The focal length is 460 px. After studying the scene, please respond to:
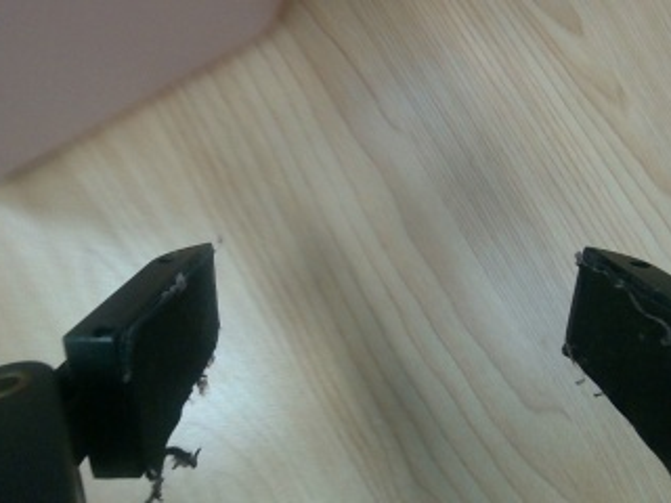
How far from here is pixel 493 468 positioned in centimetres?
18.3

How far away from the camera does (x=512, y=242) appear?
0.189 meters

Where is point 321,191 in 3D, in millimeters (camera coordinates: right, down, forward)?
(-5, -24, 184)

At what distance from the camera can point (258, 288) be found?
0.590 feet

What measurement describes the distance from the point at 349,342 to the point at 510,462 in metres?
0.083

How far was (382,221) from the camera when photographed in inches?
7.29

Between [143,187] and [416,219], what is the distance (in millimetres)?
109

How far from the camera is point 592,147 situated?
0.194 metres

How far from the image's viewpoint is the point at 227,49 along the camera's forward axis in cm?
18.1

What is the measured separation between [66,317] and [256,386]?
0.076 meters

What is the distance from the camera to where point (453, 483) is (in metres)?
0.182

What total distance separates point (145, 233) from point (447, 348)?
12.8 cm

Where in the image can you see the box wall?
[59,72]

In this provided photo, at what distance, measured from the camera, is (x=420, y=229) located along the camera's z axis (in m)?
0.186

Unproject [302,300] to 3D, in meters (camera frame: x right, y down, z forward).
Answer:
(-0.013, 0.019, 0.181)
